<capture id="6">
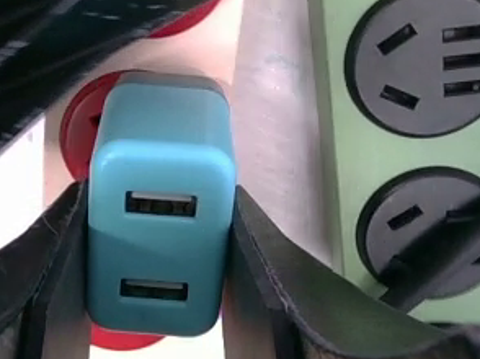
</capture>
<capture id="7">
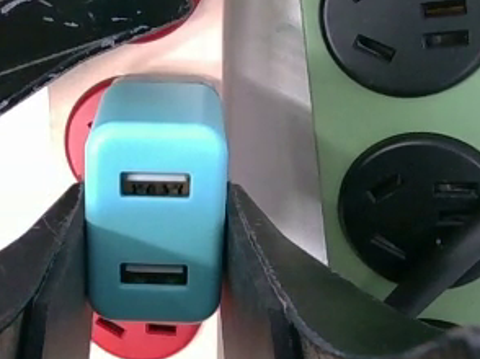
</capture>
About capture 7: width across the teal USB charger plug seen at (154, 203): 2.7 centimetres
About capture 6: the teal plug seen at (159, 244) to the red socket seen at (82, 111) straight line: 4.8 centimetres
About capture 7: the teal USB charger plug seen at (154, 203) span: 5.2 centimetres
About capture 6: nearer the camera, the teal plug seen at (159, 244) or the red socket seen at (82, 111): the teal plug
